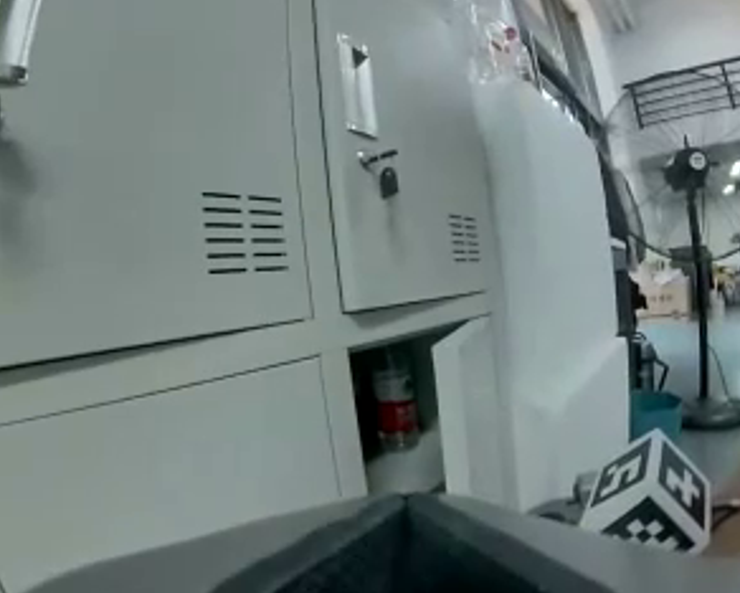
- Now find how far the surface at (186, 115) is from the surface at (125, 280).
- Roughly 137 millimeters
- Which has the larger distance to the camera, the surface at (330, 429) or the surface at (186, 115)?
- The surface at (330, 429)
- What's nearer the camera in this picture, the surface at (244, 267) or the surface at (97, 148)?
- The surface at (97, 148)
- Camera distance of the surface at (125, 280)?
- Roughly 223 millimeters
- Which of the surface at (191, 419) or the surface at (239, 150) is the shorter distance from the camera?
- The surface at (191, 419)
- Distance from the surface at (97, 148) to the surface at (244, 267)?
- Roughly 133 millimeters
